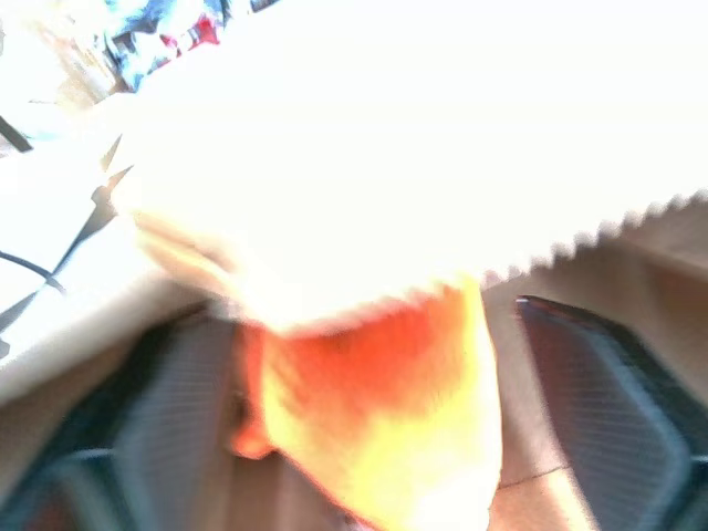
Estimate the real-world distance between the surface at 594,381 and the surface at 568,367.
roughly 0.008m

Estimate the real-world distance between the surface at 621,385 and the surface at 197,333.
roughly 0.070m

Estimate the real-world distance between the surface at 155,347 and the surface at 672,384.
roughly 0.079m

